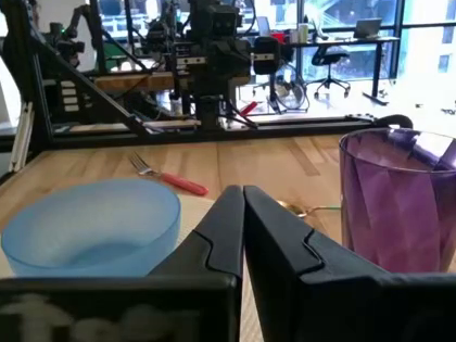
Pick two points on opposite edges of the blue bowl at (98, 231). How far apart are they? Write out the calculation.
Physical size ≈ 16.8 cm
Edges: (5, 228), (178, 228)
Size in pixels = 178 − 5 = 173 px
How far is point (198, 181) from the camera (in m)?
0.58
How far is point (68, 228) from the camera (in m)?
0.40
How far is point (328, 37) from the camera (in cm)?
432.8
